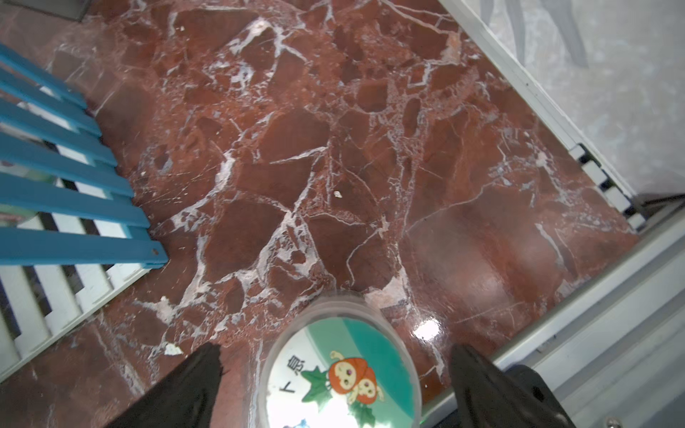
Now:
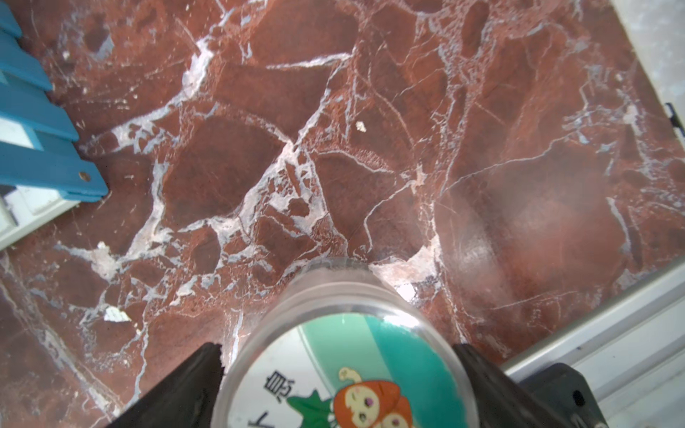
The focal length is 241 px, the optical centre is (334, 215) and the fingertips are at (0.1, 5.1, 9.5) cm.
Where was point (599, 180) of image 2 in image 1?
[526, 211]
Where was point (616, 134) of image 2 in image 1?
[533, 175]
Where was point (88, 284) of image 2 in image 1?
[154, 328]
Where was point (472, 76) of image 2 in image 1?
[414, 149]
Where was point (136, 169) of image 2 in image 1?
[186, 242]
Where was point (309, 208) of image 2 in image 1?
[305, 257]
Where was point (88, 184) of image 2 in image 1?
[157, 256]
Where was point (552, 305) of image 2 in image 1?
[505, 315]
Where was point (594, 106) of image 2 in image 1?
[511, 157]
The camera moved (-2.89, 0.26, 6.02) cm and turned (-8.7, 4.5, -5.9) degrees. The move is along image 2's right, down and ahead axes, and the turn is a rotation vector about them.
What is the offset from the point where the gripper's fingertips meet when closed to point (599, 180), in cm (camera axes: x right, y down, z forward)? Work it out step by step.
Match in image 1: (526, 211)
Lens distortion: small
Without the rotation = (526, 211) rotated by (8.7, -4.5, 5.9) degrees = (499, 193)
Parallax in x = 499 - 599 = -100 px
Pixels from centre = 499 - 334 = 165 px
Depth = (focal length · move right - pixels from centre · move ahead) / parallax = (241 · (-2.89) - 165 · 6.02) / (-100) = (-696.49 - 993.3) / (-100) = -1689.79 / (-100) = 16.9 cm
Right of the camera ≈ 18.7 cm
Down from the camera ≈ -2.3 cm
From the fingertips = (right, down, depth) - fingertips = (18.7, -2.3, 16.9) - (0.1, 5.1, 9.5) = (18.6, -7.4, 7.4) cm
Between the fingers? no
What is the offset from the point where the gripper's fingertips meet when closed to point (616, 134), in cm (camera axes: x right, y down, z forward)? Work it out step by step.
Match in image 1: (533, 175)
Lens distortion: small
Without the rotation = (533, 175) rotated by (8.7, -4.5, 5.9) degrees = (513, 159)
Parallax in x = 513 - 616 = -103 px
Pixels from centre = 513 - 334 = 179 px
Depth = (focal length · move right - pixels from centre · move ahead) / parallax = (241 · (-2.89) - 179 · 6.02) / (-103) = (-696.49 - 1077.58) / (-103) = -1774.07 / (-103) = 17.2 cm
Right of the camera ≈ 20.2 cm
Down from the camera ≈ -5.5 cm
From the fingertips = (right, down, depth) - fingertips = (20.2, -5.5, 17.2) - (0.1, 5.1, 9.5) = (20.1, -10.6, 7.7) cm
Between the fingers? no
